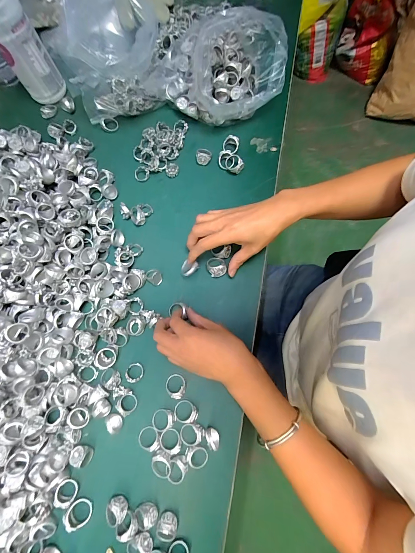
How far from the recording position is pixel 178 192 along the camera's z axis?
17.42 inches

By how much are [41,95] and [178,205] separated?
0.33 metres

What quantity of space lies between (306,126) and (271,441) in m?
1.45

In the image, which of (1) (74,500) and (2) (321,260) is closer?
(1) (74,500)

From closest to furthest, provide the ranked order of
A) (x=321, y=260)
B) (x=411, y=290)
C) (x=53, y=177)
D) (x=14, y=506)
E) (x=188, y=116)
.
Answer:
(x=411, y=290), (x=14, y=506), (x=53, y=177), (x=188, y=116), (x=321, y=260)

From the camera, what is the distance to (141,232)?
41.7cm

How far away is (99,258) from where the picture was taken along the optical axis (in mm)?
409

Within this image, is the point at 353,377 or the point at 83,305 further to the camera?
the point at 83,305

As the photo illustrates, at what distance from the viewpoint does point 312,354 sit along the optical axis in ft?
1.12

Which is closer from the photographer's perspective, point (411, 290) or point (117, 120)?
point (411, 290)

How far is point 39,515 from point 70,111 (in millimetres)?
611

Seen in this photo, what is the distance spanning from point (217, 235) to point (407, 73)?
1.48 metres

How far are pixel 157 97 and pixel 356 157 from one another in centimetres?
118.4

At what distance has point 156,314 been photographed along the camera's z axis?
372mm

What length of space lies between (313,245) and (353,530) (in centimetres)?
80.0

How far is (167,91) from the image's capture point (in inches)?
18.28

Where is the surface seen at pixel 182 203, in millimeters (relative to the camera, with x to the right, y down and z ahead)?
(-41, -119, 436)

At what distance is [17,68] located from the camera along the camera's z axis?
439mm

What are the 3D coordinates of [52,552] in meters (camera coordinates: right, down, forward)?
(-0.179, 0.319, 0.307)

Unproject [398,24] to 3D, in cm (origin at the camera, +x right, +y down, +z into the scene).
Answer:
(88.6, -117.3, 123.6)

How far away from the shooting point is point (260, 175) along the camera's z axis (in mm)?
446

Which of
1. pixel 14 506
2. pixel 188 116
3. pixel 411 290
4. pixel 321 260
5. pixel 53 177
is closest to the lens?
pixel 411 290

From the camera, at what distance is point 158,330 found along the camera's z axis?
33.8cm
